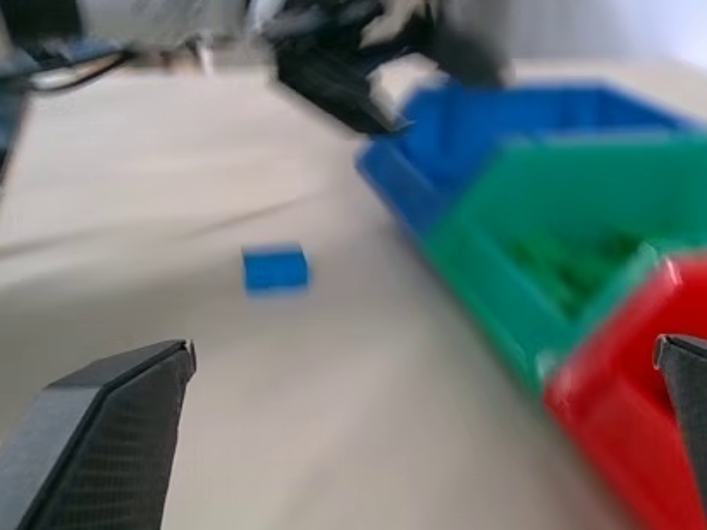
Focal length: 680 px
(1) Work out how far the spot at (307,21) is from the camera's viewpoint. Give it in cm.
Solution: 35.2 cm.
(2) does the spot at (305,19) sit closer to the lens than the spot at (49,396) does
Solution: no
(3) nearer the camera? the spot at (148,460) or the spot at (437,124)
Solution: The spot at (148,460) is nearer the lens.
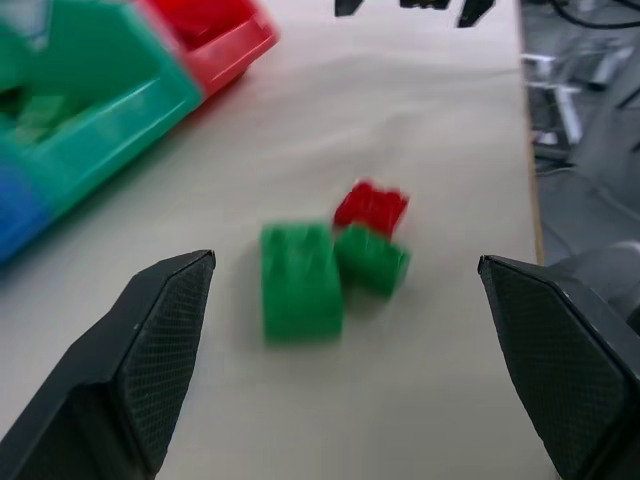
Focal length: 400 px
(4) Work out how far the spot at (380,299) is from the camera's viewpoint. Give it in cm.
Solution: 17.0 cm.
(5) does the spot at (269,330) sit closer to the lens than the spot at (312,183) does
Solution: yes
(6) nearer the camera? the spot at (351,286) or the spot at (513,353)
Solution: The spot at (513,353) is nearer the lens.
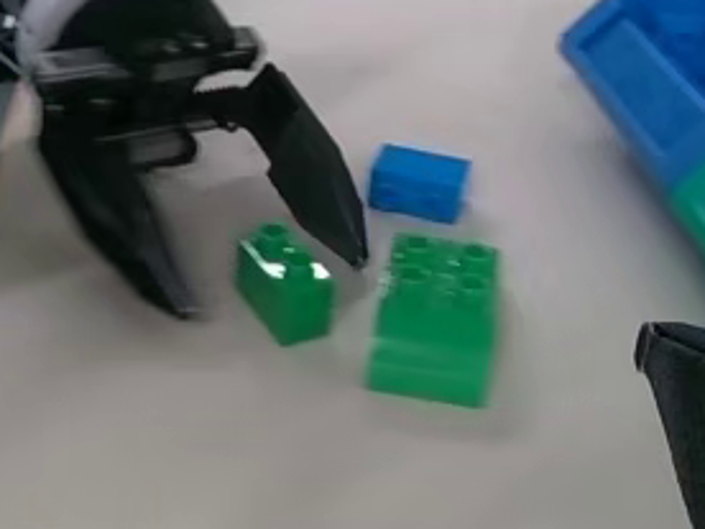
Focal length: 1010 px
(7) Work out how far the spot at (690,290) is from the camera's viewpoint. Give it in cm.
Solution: 31.2 cm.
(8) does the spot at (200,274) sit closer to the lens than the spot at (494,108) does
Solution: yes
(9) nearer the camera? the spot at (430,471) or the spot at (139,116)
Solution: The spot at (430,471) is nearer the lens.
